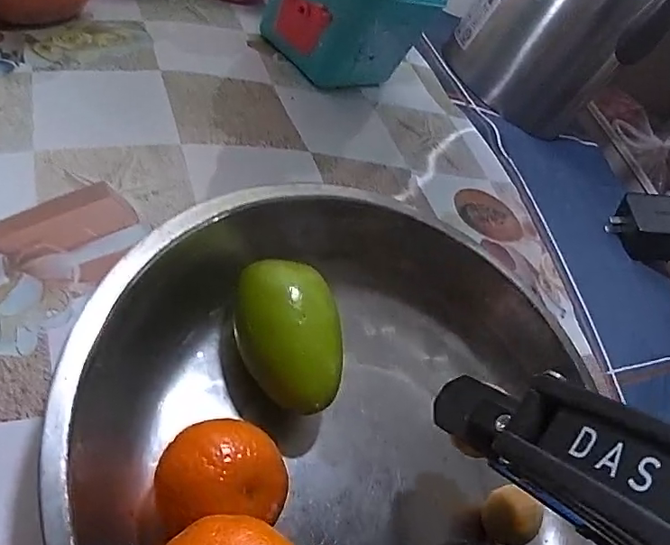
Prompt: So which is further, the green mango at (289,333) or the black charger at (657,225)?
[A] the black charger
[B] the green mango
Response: [A] the black charger

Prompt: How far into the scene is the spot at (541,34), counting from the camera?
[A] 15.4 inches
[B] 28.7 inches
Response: [A] 15.4 inches

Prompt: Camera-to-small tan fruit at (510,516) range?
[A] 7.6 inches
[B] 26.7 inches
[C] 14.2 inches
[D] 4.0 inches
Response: [A] 7.6 inches

